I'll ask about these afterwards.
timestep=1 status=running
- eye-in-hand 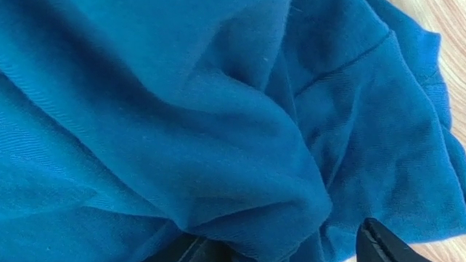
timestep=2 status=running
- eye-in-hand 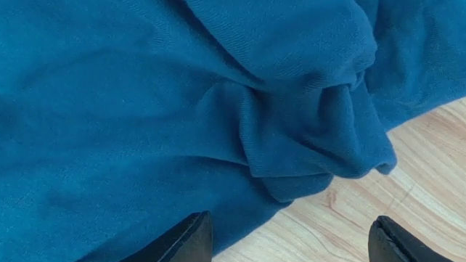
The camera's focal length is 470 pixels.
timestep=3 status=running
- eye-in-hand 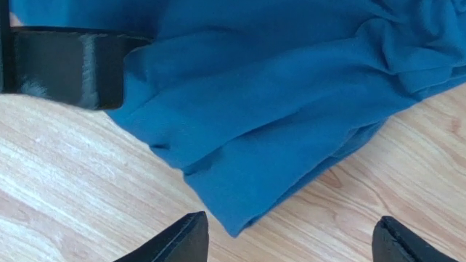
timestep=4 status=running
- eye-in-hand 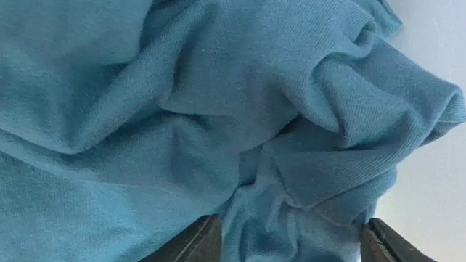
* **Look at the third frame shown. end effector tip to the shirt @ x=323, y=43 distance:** 121 mm
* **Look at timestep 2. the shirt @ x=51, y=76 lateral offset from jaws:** left: 72 mm
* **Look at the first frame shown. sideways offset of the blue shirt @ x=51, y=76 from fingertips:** left: 45 mm
